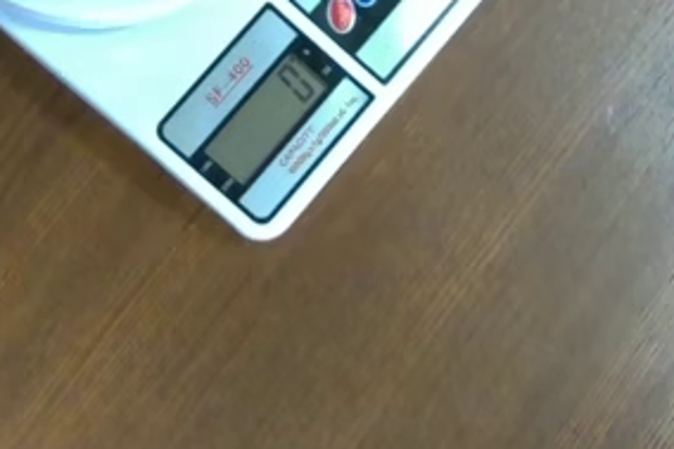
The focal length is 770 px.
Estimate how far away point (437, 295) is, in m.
0.307
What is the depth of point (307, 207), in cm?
31.0
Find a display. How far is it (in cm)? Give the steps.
Pixel: (276, 108)
Edge pixels: (223, 170), (309, 69)
Apparent size = √((309 - 223)² + (170 - 69)²) = 133 px
Real size ≈ 5.2 cm
Depth = focal length × real size / apparent size = 770 × 5.2 / 133 = 30.1 cm
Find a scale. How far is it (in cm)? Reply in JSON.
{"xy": [243, 46], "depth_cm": 29.5}
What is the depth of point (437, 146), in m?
0.314
